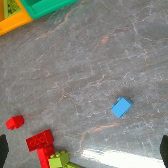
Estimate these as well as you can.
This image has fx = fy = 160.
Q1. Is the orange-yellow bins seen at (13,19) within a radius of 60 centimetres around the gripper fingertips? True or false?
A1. True.

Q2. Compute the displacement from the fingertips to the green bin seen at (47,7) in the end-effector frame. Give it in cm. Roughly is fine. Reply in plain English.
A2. About 8 centimetres to the left, 7 centimetres up and 31 centimetres forward.

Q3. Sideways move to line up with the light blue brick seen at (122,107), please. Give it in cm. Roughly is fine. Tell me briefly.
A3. From here, 7 centimetres to the right.

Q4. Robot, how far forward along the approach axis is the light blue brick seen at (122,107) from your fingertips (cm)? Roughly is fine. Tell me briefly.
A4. 15 centimetres along the approach axis.

